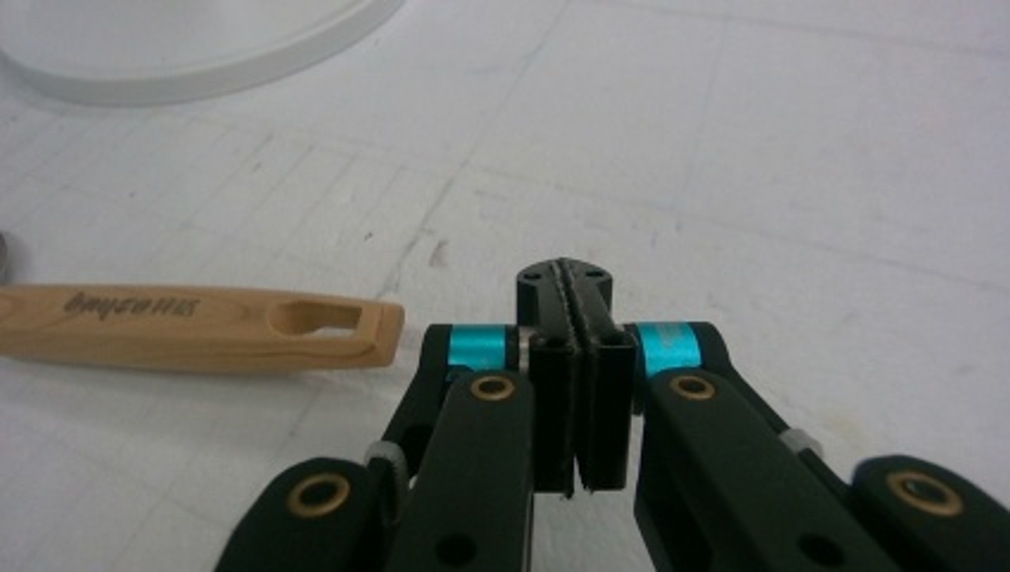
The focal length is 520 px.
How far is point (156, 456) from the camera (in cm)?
12.7
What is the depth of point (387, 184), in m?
0.178
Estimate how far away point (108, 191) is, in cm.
18.5
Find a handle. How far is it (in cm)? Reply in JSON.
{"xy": [203, 325], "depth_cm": 12.5}
